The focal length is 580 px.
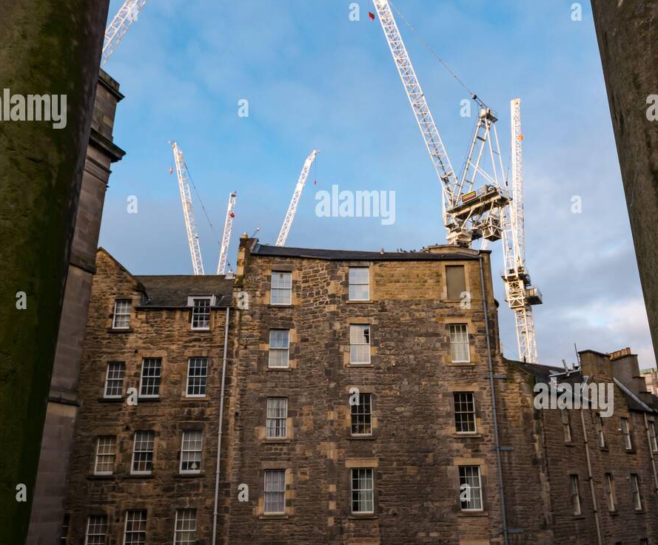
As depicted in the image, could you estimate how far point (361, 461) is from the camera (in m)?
27.1

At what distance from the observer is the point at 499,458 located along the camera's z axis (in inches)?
1068

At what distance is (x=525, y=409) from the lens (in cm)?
2817

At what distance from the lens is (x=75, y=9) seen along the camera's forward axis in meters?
2.07

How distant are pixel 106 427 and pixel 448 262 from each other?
738 inches

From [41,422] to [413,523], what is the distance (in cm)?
2682

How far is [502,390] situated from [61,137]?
2883 centimetres

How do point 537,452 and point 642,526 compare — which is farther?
point 642,526

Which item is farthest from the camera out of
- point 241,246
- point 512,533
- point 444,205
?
point 444,205

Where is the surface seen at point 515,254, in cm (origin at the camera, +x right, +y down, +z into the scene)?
(2525, -251, 7746)

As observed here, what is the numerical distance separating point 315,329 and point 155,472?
9849 mm

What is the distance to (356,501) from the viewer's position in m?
26.7

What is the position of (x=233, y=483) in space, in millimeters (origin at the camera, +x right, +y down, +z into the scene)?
(-4255, 9499, 27008)

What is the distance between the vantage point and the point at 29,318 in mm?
1734

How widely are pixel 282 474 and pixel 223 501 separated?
2826 mm

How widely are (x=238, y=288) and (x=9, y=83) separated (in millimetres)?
28646

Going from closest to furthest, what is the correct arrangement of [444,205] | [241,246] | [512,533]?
[512,533] < [241,246] < [444,205]

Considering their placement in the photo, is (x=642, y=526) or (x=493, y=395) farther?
(x=642, y=526)

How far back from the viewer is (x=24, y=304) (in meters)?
1.73

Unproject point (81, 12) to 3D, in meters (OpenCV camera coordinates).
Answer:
(-0.89, -0.94, 2.09)

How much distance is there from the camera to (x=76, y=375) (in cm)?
1736

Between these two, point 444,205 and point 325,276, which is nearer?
point 325,276

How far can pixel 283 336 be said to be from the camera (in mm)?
29882
